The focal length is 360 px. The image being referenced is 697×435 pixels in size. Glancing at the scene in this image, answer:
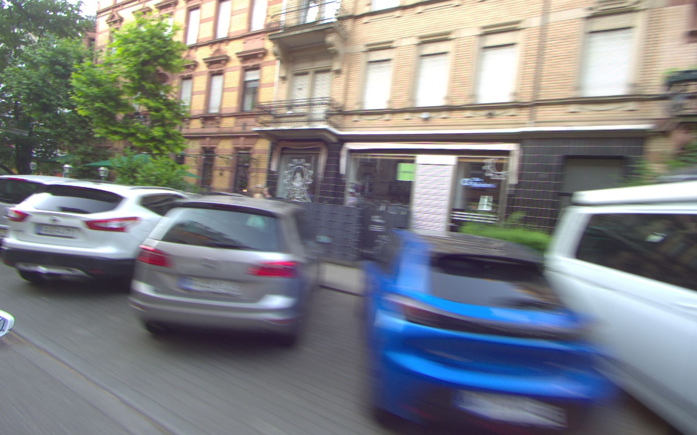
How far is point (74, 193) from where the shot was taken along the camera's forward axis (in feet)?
16.7

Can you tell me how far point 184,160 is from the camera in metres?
18.7

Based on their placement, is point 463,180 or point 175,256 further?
point 463,180

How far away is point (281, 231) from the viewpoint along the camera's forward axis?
12.3 ft

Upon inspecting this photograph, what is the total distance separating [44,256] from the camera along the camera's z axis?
468cm

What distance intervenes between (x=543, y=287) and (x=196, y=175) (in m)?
18.4

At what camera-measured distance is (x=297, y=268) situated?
3.82m

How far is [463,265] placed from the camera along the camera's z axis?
273cm

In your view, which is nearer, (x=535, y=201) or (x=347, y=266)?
(x=347, y=266)

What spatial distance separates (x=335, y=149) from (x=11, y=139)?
58.2ft

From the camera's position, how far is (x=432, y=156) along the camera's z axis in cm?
1215

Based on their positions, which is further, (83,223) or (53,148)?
(53,148)

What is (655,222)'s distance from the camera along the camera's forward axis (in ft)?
10.7

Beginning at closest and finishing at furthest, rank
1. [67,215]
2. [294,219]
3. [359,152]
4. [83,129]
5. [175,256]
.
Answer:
1. [175,256]
2. [294,219]
3. [67,215]
4. [359,152]
5. [83,129]

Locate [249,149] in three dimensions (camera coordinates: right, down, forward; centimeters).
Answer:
(-467, -345, 1658)

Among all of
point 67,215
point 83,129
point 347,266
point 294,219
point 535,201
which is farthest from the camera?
point 83,129

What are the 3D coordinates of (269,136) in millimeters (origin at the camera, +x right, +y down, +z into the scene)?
(-3371, -3658, 14929)

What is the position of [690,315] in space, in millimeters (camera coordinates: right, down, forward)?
(2511, 625, 2643)

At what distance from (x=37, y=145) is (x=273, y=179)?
16.1 metres

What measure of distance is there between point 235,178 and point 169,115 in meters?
3.85

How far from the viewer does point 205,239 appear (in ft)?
11.2

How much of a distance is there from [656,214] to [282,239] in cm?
349

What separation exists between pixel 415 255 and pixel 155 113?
1500cm
